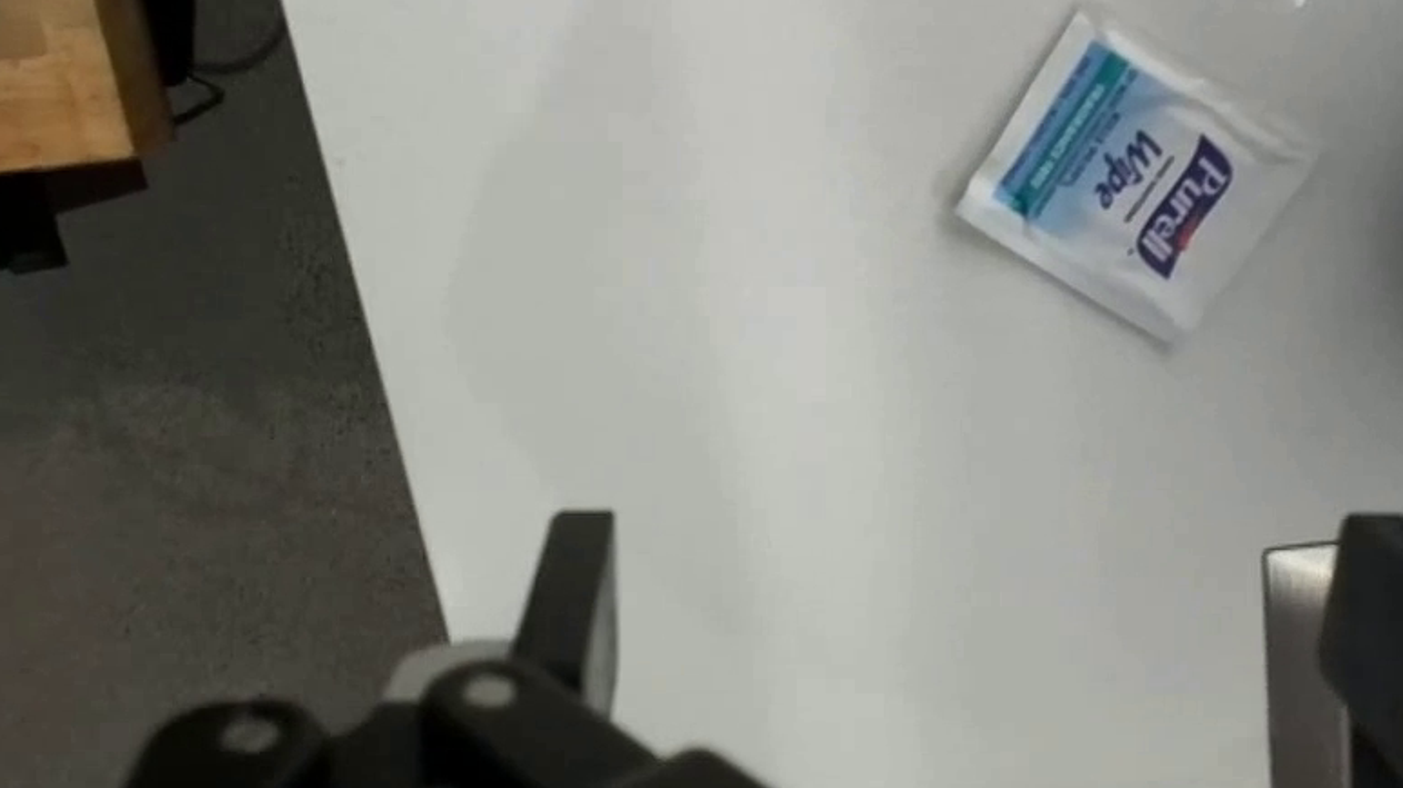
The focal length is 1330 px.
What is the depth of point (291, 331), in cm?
128.0
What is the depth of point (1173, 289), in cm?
28.6
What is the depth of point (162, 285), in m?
1.276
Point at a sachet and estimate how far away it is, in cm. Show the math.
Pixel: (1131, 178)
Edges: (1017, 102), (1254, 250)
Size in pixels = sqrt((1254 - 1017)^2 + (250 - 102)^2) = 279 px
Real size ≈ 6.0 cm
Depth = focal length * real size / size in pixels = 1330 * 6.0 / 279 = 28.6 cm
